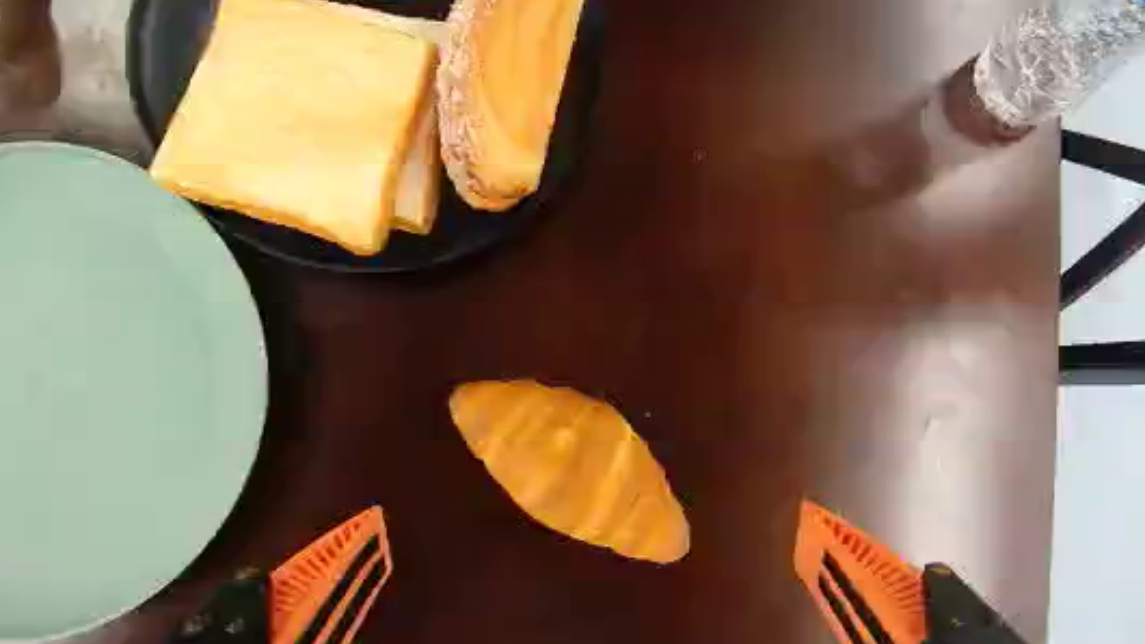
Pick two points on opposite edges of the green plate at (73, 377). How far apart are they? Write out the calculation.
Actual span ≈ 25.0 cm
Endpoints: (73, 145), (73, 634)
Span in the image = 634 − 145 = 489 px
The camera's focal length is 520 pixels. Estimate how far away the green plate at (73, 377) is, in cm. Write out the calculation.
Distance from the camera = focal length × actual span ÷ span in the image = 520 × 25.0 ÷ 489 = 26.6 cm
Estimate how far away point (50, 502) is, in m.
0.265
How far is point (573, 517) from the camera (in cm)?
25.1
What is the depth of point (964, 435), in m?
0.305
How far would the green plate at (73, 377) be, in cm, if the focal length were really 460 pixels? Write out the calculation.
Distance from the camera = focal length × actual span ÷ span in the image = 460 × 25.0 ÷ 489 = 23.5 cm
